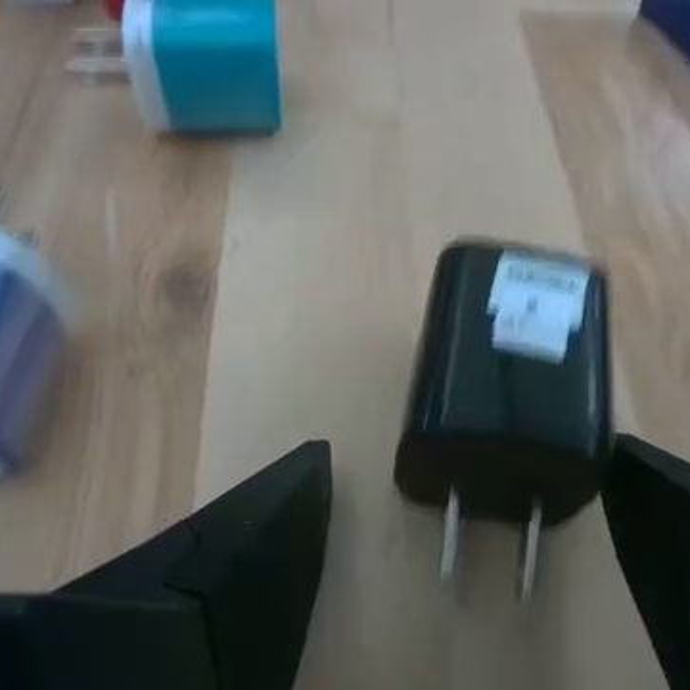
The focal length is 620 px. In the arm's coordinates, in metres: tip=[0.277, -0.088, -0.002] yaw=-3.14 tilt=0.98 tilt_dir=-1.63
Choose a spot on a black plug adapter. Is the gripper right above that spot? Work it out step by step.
Black plug adapter: pixel (506, 401)
Spot straight below the gripper: (473, 459)
Error right in the image ≈ 0.002 m
Error up in the image ≈ -0.001 m
Image right, in the arm's axes = (cos(yaw), sin(yaw)) = (cos(-3.14), sin(-3.14)) = (-1.000, -0.002)
Image up, in the arm's axes = (-sin(yaw), cos(yaw)) = (0.002, -1.000)
Move = error right × image right + error up × image up = 0.002 × (-1.000, -0.002) + (-0.001) × (0.002, -1.000) = (-0.002, 0.001) m
Target = tip + move = (0.277, -0.088) + (-0.002, 0.001) = (0.275, -0.087) m
Distance to move = √((-0.002)² + 0.001²) = 0.002 m
Lined up (within 0.02 m)? 0.002 < 0.02, so yes
